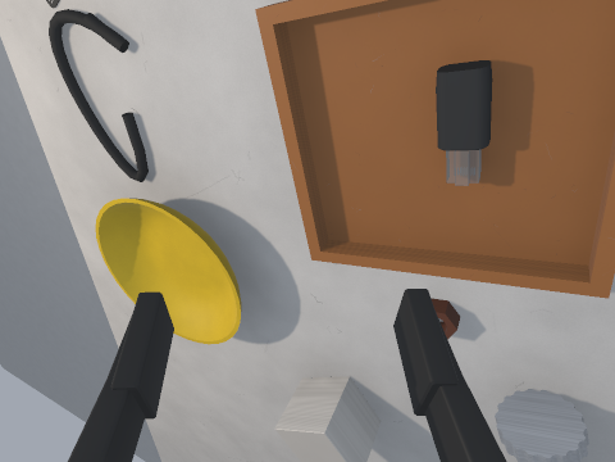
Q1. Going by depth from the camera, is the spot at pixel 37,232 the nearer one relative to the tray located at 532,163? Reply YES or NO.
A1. NO

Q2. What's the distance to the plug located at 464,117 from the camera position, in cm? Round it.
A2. 15 centimeters

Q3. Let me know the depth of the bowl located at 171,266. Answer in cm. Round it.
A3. 31 centimeters

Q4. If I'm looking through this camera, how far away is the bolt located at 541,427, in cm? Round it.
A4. 21 centimeters

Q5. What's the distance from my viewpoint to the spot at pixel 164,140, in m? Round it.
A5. 0.24 meters

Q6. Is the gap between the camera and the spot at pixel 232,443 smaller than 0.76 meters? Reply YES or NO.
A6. YES

